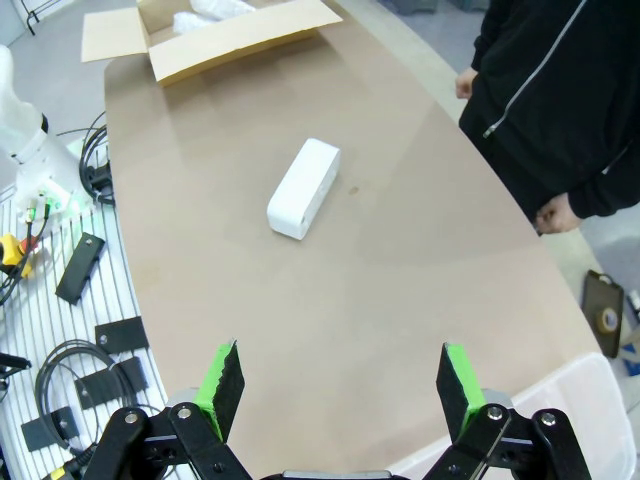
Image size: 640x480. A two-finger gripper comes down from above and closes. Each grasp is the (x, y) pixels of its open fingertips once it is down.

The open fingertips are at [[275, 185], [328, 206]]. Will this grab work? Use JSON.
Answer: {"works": true}

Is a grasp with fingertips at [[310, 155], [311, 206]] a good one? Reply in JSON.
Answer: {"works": false, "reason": "too_narrow"}

